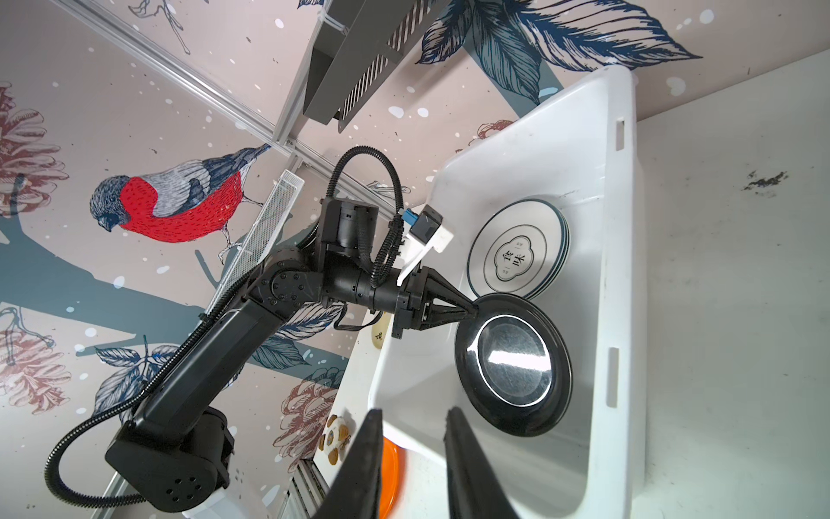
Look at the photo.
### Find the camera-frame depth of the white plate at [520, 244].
19.1 inches

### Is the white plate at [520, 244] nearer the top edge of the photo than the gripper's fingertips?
yes

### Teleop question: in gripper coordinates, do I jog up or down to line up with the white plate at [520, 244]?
down

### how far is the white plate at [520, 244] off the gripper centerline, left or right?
7.1 inches to the right

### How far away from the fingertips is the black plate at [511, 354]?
11.2 inches

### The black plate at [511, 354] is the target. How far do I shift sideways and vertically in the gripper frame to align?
4.7 inches to the right / 6.6 inches down

